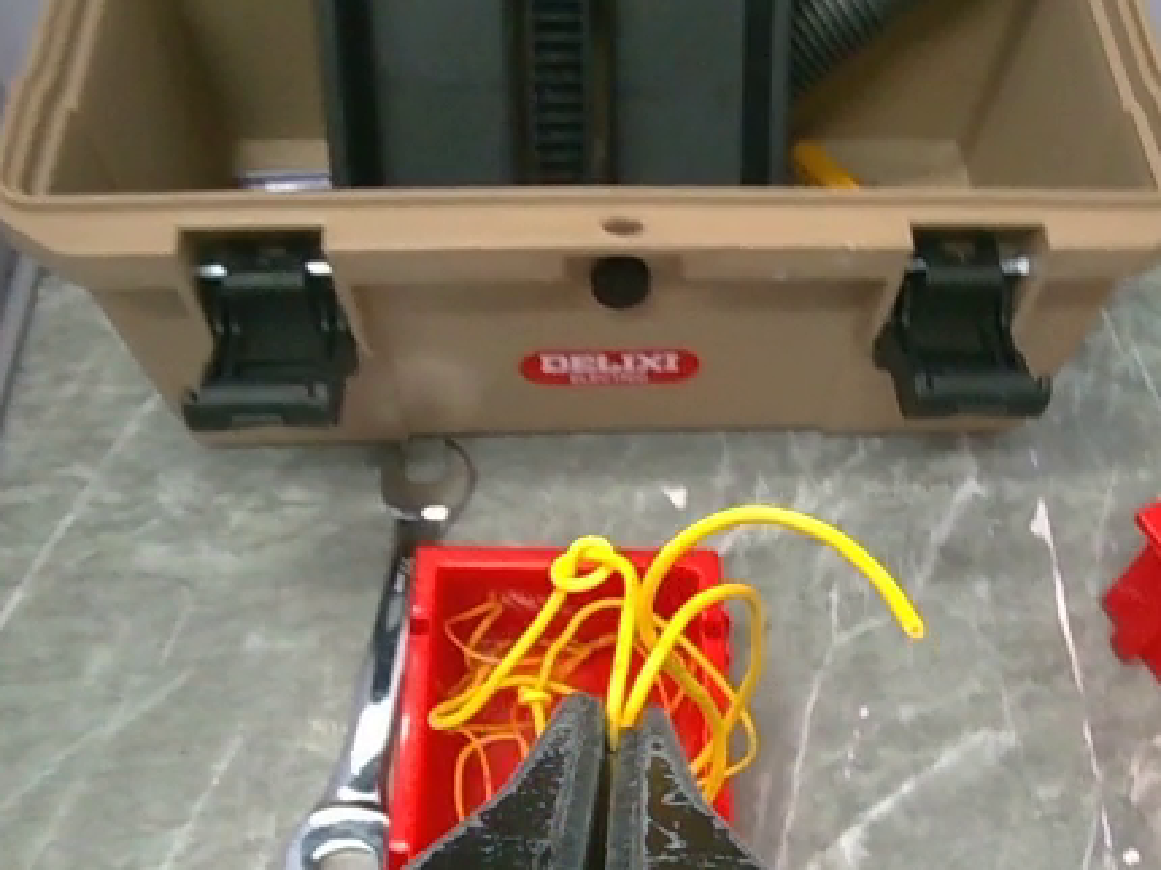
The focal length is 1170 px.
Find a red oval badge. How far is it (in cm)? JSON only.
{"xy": [560, 363], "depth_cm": 50.9}
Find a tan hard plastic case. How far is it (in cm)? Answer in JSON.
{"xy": [1005, 120], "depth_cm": 58.7}
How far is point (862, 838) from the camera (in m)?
0.492
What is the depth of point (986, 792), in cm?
50.4
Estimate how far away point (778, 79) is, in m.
0.512
